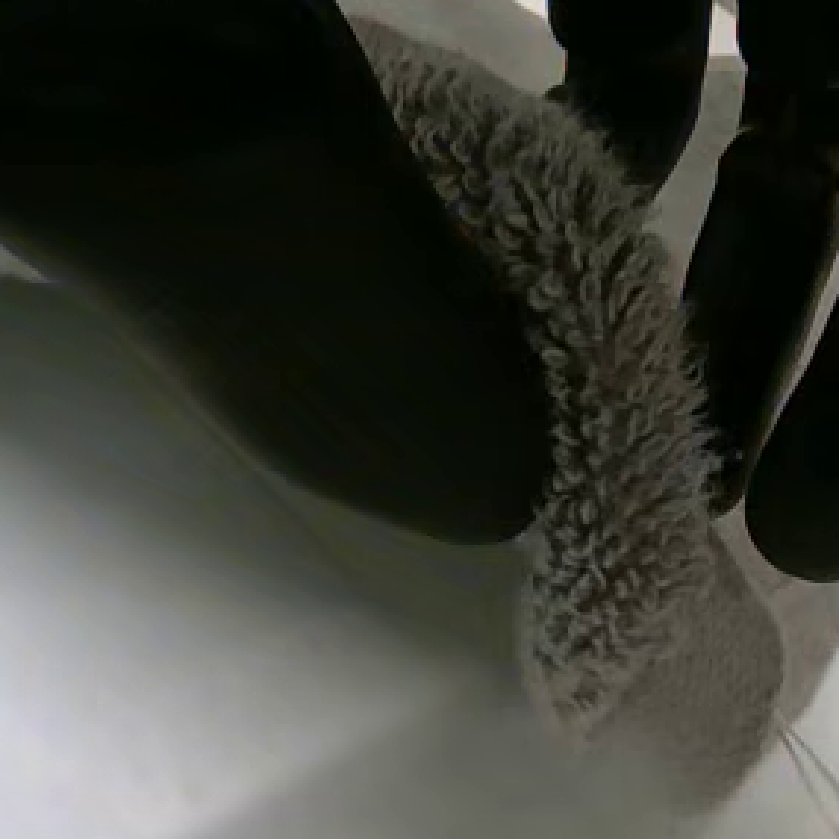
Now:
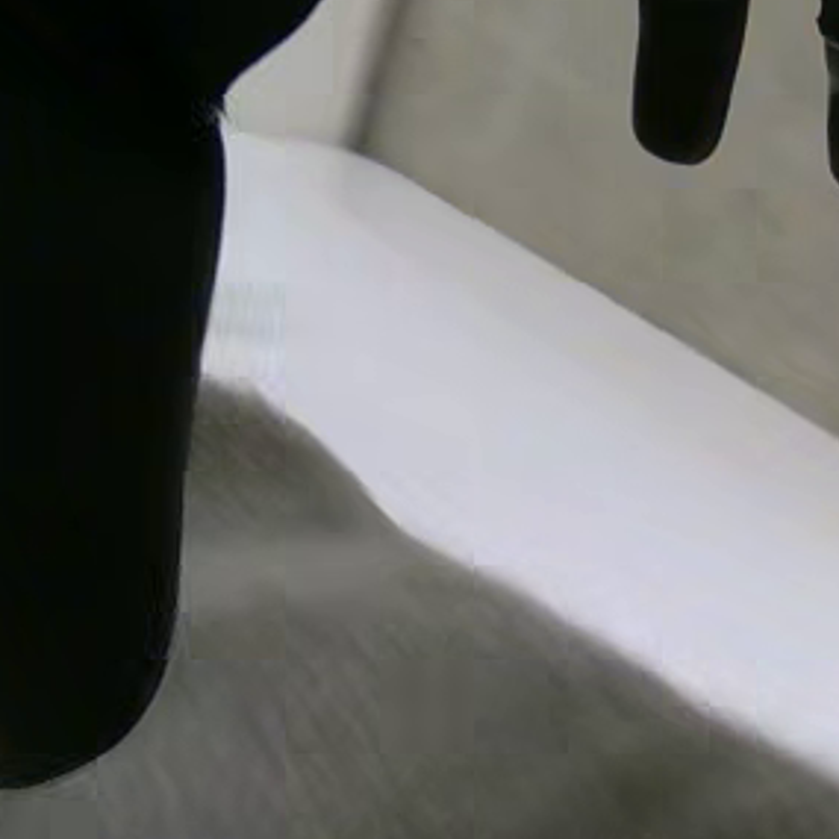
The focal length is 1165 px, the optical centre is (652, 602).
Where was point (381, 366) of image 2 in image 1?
out of view
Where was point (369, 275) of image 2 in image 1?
out of view
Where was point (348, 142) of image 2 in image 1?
out of view
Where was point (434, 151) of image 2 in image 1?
out of view
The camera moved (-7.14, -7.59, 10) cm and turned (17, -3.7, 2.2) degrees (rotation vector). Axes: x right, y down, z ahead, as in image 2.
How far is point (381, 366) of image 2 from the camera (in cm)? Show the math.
In image 1: out of view, so can't triangulate
Estimated depth ≈ 50.8 cm
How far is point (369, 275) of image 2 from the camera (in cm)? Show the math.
In image 1: out of view, so can't triangulate
Estimated depth ≈ 62.4 cm
